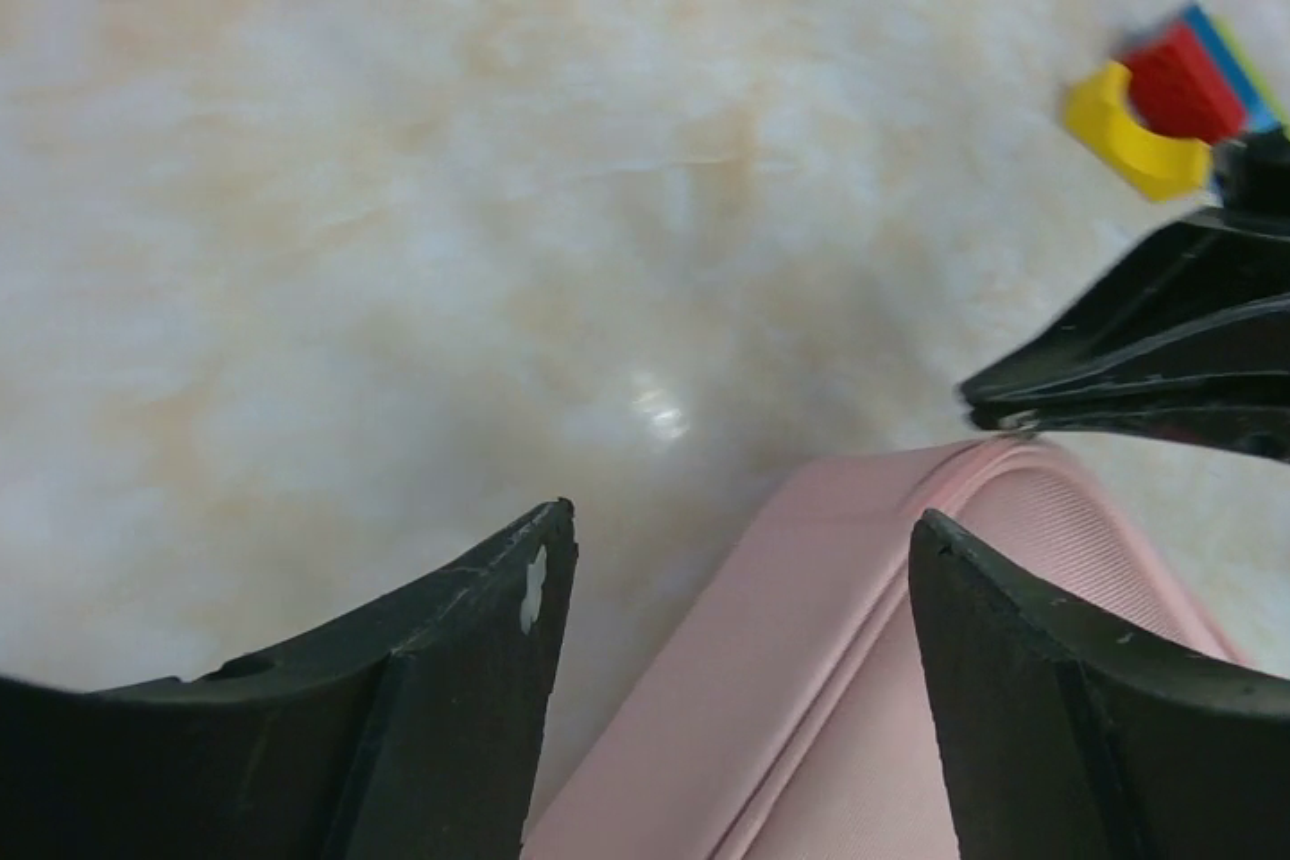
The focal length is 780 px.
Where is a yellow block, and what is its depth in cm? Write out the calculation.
Position in the image: (1161, 165)
Edge pixels: (1079, 83), (1193, 189)
Size in pixels = sqrt((1193 - 1079)^2 + (189 - 83)^2) = 156 px
Physical size ≈ 8.0 cm
Depth = focal length * physical size / size in pixels = 780 * 8.0 / 156 = 40.0 cm
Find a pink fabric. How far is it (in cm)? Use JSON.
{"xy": [762, 760], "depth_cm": 16.5}
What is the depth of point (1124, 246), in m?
0.39
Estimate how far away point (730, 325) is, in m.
0.28
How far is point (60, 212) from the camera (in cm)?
19.6
